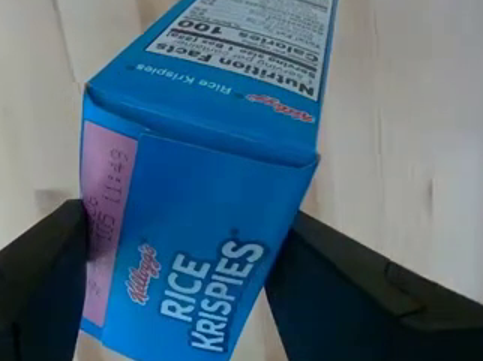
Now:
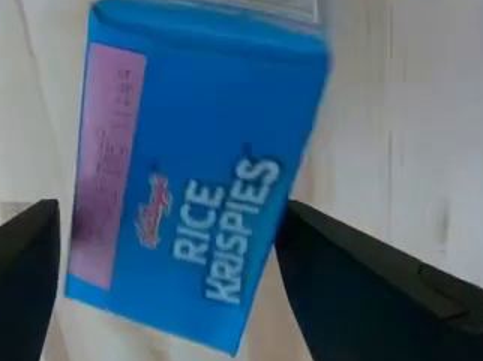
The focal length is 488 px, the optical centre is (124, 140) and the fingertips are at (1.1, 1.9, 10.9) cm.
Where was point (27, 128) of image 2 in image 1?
[61, 122]
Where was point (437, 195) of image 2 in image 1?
[421, 167]
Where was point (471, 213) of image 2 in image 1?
[452, 180]
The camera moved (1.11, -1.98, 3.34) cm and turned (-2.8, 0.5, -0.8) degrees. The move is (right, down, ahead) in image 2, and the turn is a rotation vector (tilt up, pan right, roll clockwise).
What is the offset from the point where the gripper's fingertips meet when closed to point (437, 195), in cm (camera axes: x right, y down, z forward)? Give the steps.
In image 1: (421, 167)
Lens distortion: small
Corrected for the turn = (421, 167) rotated by (2.8, -0.5, 0.8) degrees = (414, 147)
Disparity in y = 147 - 195 = -48 px
Pixels from centre = 147 - 140 = 7 px
Depth = (focal length · move down - pixels from centre · move ahead) / disparity = (488 · (-1.98) - 7 · 3.34) / (-48) = (-966.24 - 23.38) / (-48) = -989.62 / (-48) = 20.6 cm
Right of the camera ≈ 13.4 cm
Down from the camera ≈ 2.3 cm
From the fingertips = (right, down, depth) - fingertips = (13.4, 2.3, 20.6) - (1.1, 1.9, 10.9) = (12.3, 0.4, 9.7) cm
Would closing now pinch that exact spot? no
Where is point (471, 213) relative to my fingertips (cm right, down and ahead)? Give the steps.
In image 1: (452, 180)
Lens distortion: small
Corrected for the turn = (452, 180) rotated by (2.8, -0.5, 0.8) degrees = (444, 160)
Disparity in y = 160 - 213 = -53 px
Pixels from centre = 160 - 140 = 20 px
Depth = (focal length · move down - pixels from centre · move ahead) / disparity = (488 · (-1.98) - 20 · 3.34) / (-53) = (-966.24 - 66.8) / (-53) = -1033.04 / (-53) = 19.5 cm
Right of the camera ≈ 14.1 cm
Down from the camera ≈ 2.9 cm
From the fingertips = (right, down, depth) - fingertips = (14.1, 2.9, 19.5) - (1.1, 1.9, 10.9) = (13.0, 1.0, 8.6) cm
Would closing now pinch that exact spot? no
